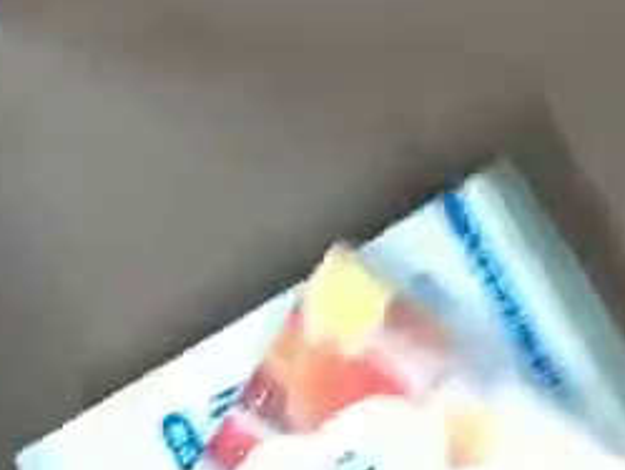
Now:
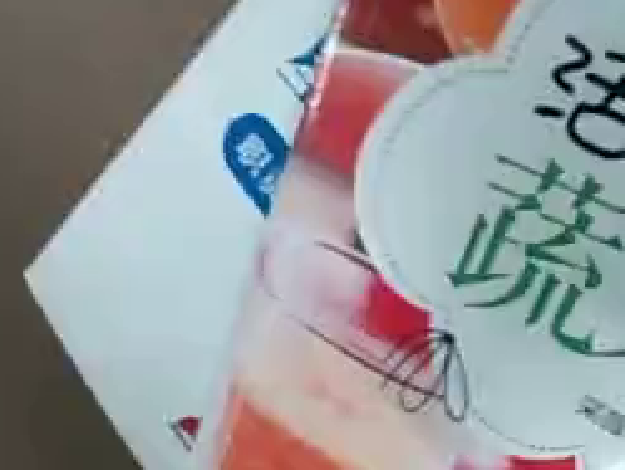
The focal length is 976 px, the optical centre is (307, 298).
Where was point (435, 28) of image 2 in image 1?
[288, 420]
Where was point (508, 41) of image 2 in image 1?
[321, 438]
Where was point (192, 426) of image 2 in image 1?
out of view
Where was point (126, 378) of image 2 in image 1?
out of view
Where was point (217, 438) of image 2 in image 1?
out of view
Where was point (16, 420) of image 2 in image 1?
out of view
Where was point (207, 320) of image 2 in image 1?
out of view
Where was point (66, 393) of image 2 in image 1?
out of view
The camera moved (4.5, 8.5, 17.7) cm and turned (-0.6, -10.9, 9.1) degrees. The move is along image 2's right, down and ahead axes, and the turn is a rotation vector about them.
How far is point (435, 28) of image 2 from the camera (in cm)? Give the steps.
In image 1: (288, 420)
Lens distortion: small
Corrected for the turn = (288, 420) rotated by (0.6, 10.9, -9.1) degrees = (494, 398)
Disparity in y = 398 - 28 = 370 px
Pixels from centre = 398 - 298 = 100 px
Depth = (focal length * move down - pixels from centre * move ahead) / disparity = (976 * 8.5 - 100 * 17.7) / 370 = (8296 - 1770) / 370 = 6526 / 370 = 17.6 cm
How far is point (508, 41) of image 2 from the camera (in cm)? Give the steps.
In image 1: (321, 438)
Lens distortion: small
Corrected for the turn = (321, 438) rotated by (0.6, 10.9, -9.1) degrees = (530, 412)
Disparity in y = 412 - 41 = 371 px
Pixels from centre = 412 - 298 = 114 px
Depth = (focal length * move down - pixels from centre * move ahead) / disparity = (976 * 8.5 - 114 * 17.7) / 371 = (8296 - 2017.8) / 371 = 6278.2 / 371 = 16.9 cm
